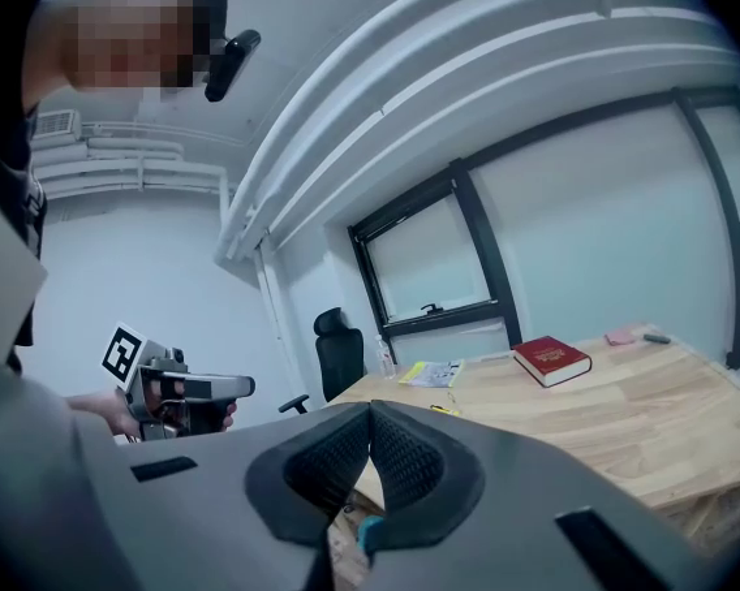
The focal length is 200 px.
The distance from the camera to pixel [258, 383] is 63.5 in.
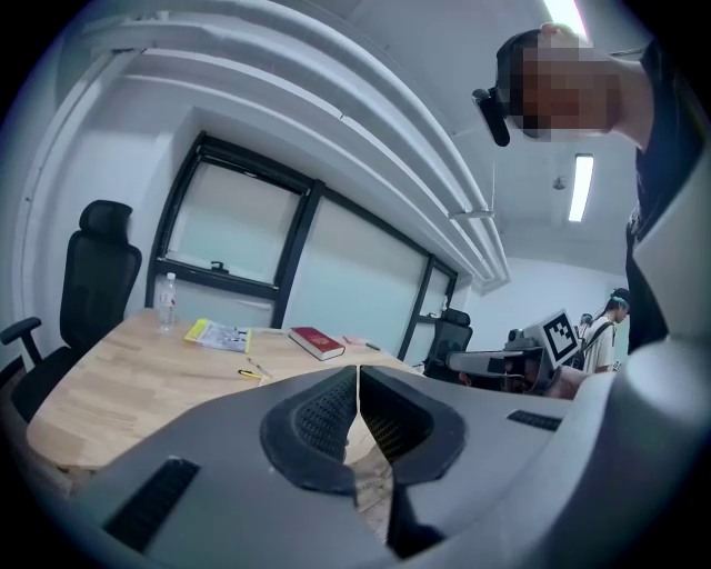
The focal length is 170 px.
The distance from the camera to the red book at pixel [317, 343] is 31.6 in.
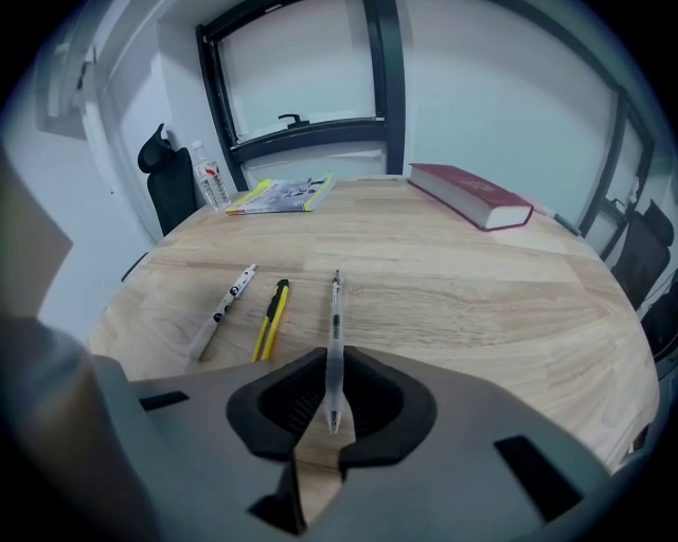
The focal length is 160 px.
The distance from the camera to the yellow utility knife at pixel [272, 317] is 5.7 in.
